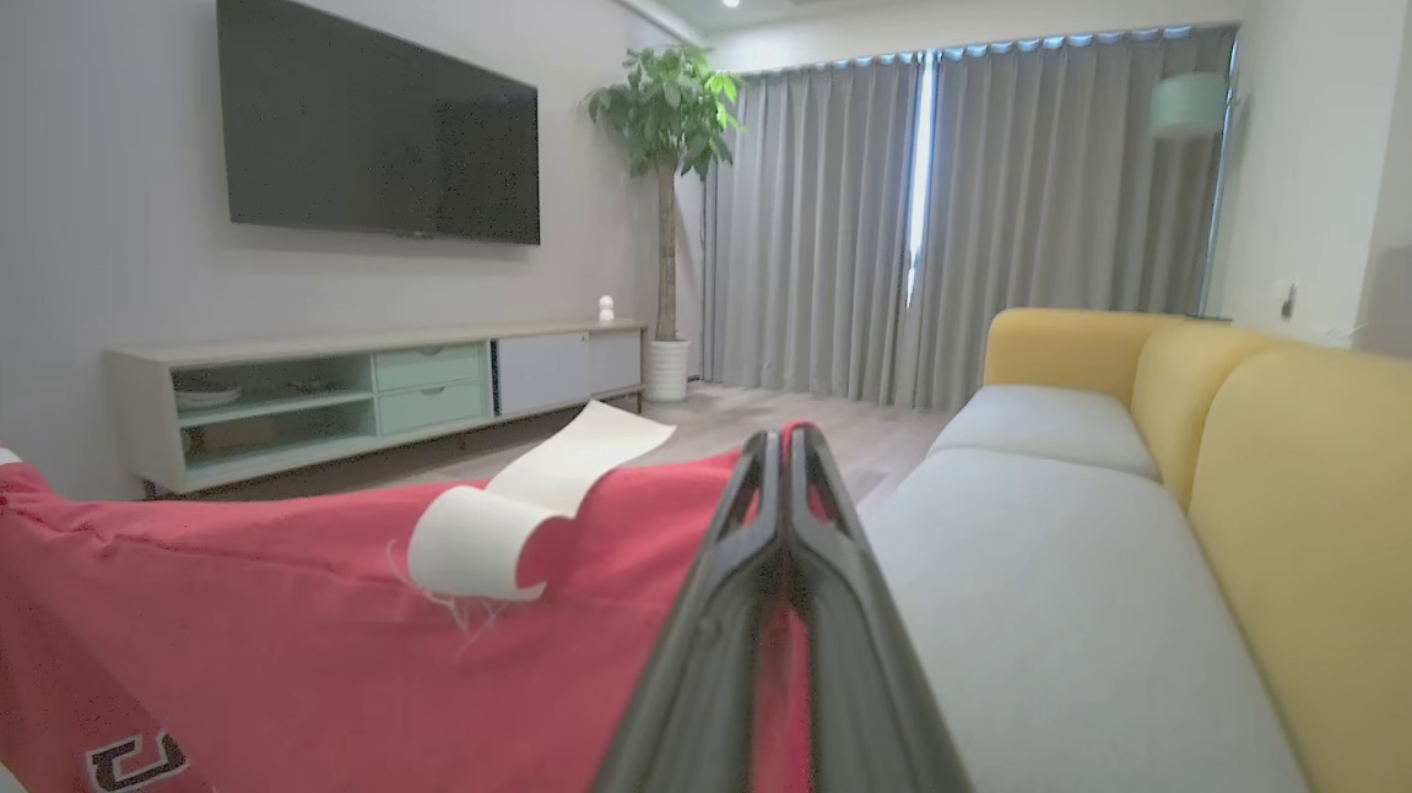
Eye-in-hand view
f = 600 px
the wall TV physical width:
0.71 m.
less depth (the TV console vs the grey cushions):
The grey cushions.
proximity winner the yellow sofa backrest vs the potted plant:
The yellow sofa backrest.
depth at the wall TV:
2.08 m.
